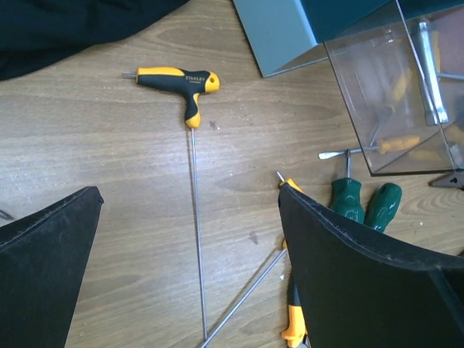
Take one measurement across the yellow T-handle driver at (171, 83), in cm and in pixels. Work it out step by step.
True span ≈ 5.9 cm
Edges: (139, 67), (198, 98)
Span in the image = √((198 − 139)² + (98 − 67)²) = 67 px
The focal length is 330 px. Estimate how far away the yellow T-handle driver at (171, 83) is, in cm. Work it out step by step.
Depth = focal length × true span ÷ span in the image = 330 × 5.9 ÷ 67 = 29.1 cm
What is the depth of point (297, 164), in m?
0.351
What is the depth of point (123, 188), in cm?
27.1
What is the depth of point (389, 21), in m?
0.223
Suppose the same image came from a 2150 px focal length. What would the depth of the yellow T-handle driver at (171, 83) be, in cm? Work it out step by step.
Depth = focal length × true span ÷ span in the image = 2150 × 5.9 ÷ 67 = 189.3 cm
